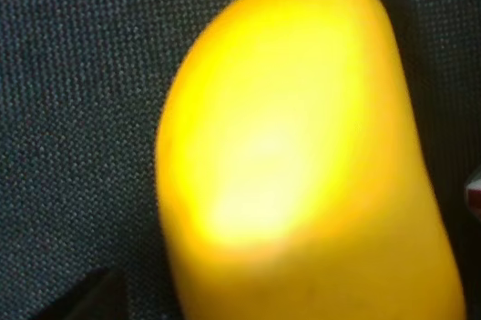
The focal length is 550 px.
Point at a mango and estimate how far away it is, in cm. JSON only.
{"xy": [312, 262], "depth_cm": 10.3}
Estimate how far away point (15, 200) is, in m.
0.144
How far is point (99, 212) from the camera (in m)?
0.147
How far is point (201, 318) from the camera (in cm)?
10.9
